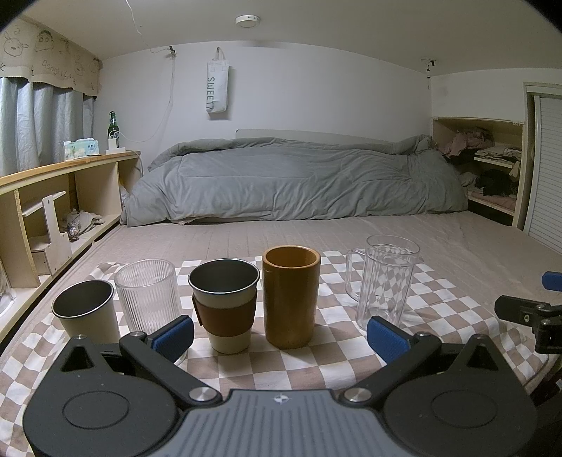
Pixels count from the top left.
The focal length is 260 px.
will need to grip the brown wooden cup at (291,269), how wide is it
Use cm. roughly 6.4 centimeters
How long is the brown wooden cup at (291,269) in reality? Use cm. roughly 13.3 centimeters
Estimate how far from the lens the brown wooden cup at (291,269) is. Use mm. roughly 285 millimeters
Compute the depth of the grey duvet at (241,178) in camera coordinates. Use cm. roughly 110.0 centimeters
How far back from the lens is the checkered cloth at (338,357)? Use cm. roughly 31.0 centimeters
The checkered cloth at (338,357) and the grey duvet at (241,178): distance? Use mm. roughly 950 millimeters
